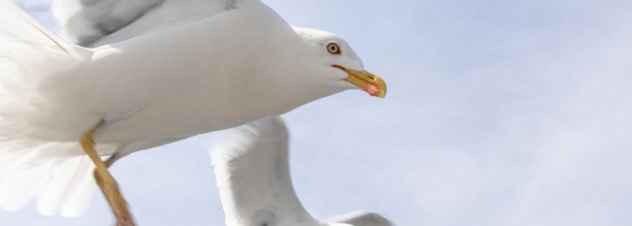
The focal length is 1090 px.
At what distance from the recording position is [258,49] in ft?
16.4

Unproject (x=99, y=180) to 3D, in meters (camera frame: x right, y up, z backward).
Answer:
(-1.09, -0.34, -5.41)

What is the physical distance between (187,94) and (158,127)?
1.09 feet

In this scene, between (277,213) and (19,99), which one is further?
(277,213)

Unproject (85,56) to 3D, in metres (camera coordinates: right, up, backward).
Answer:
(-1.05, 0.26, -4.91)

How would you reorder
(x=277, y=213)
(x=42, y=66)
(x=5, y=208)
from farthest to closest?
(x=277, y=213), (x=5, y=208), (x=42, y=66)

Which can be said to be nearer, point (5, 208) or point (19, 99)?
point (19, 99)

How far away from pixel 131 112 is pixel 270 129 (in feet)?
13.9

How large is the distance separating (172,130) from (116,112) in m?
0.32

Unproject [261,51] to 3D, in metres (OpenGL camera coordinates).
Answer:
(-0.25, 0.29, -5.01)

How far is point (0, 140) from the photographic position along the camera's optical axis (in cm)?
533

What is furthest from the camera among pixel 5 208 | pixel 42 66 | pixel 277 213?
pixel 277 213

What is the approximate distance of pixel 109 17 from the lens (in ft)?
17.2

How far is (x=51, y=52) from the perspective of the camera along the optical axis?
4.84 metres

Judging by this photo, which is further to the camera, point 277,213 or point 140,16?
point 277,213

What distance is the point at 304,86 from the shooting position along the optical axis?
16.8 ft

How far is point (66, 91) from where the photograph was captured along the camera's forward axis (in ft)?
16.1

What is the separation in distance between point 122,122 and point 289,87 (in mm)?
815

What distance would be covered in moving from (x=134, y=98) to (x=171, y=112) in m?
0.21

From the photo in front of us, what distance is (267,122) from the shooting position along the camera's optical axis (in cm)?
929

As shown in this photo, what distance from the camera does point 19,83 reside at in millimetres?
4902

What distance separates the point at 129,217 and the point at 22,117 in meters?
0.77

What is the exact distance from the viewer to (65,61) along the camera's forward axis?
16.0 feet
